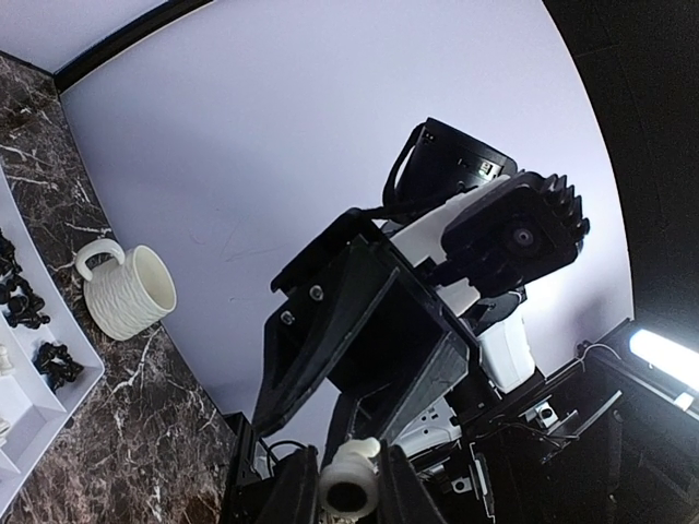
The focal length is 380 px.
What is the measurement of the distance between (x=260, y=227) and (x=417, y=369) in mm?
510

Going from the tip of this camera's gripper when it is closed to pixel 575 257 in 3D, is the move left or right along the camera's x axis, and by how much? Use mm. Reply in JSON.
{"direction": "right", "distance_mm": 84}

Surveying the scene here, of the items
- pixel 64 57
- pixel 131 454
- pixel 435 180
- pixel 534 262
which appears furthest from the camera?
pixel 64 57

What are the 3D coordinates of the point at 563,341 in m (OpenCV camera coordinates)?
(0.485, 0.169, 0.708)

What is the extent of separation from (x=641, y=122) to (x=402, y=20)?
105.3 cm

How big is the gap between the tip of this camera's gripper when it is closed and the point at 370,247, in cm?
9.4

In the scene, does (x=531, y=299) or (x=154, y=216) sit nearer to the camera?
(x=154, y=216)

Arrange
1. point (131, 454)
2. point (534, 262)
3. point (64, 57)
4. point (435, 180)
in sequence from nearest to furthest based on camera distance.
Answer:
1. point (534, 262)
2. point (435, 180)
3. point (131, 454)
4. point (64, 57)

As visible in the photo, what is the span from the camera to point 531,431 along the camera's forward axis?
0.63m

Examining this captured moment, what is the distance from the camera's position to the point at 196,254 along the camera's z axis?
24.10 inches

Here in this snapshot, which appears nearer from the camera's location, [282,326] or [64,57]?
[282,326]

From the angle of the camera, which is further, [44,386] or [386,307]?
[44,386]

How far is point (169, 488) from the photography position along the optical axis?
0.35 m

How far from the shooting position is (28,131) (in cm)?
35.8

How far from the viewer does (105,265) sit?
390mm

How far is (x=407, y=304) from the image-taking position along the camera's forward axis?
16.2 centimetres

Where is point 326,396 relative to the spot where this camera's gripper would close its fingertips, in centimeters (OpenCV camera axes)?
(-3.0, 20.3, 60.1)

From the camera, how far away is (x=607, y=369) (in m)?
0.64

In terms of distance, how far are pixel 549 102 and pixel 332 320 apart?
29.30 inches

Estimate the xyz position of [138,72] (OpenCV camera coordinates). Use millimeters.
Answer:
(-360, -340, 542)

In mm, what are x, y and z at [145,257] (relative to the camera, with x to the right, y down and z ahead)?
(-246, -8, 432)

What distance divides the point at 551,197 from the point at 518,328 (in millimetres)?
264

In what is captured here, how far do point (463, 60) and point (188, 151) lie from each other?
0.52 metres

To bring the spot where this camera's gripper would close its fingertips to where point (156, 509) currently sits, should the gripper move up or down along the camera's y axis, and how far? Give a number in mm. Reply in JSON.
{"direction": "down", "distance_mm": 210}

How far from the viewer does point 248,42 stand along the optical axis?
55.9cm

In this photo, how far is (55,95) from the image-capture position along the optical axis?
0.45 metres

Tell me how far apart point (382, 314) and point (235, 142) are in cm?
51.6
